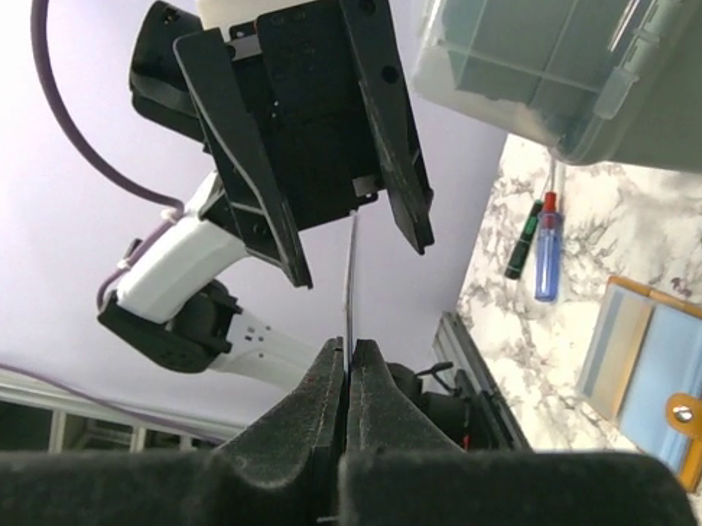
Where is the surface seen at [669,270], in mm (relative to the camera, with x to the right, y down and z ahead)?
(226, 6, 389)

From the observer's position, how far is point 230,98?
0.24m

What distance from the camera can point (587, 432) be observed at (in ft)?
1.47

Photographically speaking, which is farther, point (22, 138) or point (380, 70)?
point (22, 138)

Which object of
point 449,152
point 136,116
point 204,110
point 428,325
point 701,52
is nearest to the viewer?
point 204,110

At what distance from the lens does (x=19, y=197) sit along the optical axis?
0.89 metres

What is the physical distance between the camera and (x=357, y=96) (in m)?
0.27

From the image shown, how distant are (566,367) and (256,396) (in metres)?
0.63

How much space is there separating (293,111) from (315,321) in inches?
29.87

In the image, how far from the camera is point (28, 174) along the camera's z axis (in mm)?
879

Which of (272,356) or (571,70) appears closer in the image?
(571,70)

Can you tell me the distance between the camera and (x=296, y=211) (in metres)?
0.28

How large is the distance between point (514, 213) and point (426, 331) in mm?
334

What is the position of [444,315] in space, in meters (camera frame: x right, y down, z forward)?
(0.163, 0.092, 0.982)

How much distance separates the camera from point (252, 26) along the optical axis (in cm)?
26.1

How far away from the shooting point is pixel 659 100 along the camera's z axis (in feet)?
0.99

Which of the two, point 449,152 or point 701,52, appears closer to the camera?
point 701,52

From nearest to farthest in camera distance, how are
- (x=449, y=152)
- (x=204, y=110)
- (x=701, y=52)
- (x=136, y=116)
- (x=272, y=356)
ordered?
(x=204, y=110)
(x=701, y=52)
(x=272, y=356)
(x=136, y=116)
(x=449, y=152)

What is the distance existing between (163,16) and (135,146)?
0.59m

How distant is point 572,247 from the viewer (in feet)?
1.80

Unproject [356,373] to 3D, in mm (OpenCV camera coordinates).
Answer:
(1, 22, 112)

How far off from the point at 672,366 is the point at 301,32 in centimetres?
29.6

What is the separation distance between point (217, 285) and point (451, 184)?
1.539ft
